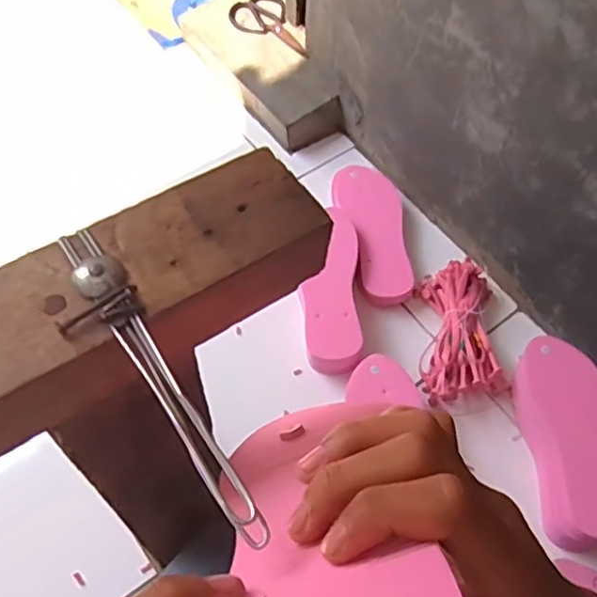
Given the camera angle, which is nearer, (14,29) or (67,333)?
(67,333)

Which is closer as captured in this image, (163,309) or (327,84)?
(163,309)

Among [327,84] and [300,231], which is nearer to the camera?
[300,231]

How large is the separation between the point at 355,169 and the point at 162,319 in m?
0.781

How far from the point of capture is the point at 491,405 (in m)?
0.805

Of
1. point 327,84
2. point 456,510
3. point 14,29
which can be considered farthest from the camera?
point 14,29

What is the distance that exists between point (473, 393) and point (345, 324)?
0.195m

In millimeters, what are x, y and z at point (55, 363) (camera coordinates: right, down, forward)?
(-89, 24, 237)

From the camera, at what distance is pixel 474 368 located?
78.9 cm

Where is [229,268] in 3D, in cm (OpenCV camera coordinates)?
(-2.8, -1.2, 26.5)

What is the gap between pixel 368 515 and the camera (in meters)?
0.190

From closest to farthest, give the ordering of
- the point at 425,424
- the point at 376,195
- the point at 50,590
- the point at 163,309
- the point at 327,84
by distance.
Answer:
the point at 425,424 → the point at 163,309 → the point at 50,590 → the point at 376,195 → the point at 327,84

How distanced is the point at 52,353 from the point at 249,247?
8.8 cm

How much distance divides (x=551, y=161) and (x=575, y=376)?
26.1 cm

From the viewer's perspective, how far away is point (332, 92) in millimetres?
1050

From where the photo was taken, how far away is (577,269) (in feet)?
2.505

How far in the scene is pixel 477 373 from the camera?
2.578ft

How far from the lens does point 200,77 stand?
3.913 ft

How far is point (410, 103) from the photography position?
88.9 centimetres

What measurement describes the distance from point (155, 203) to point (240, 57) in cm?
89.9

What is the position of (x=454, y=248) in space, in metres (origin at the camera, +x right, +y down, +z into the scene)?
(0.236, -0.075, 0.937)

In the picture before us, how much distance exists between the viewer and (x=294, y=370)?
845 mm

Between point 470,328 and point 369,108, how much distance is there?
1.275 ft
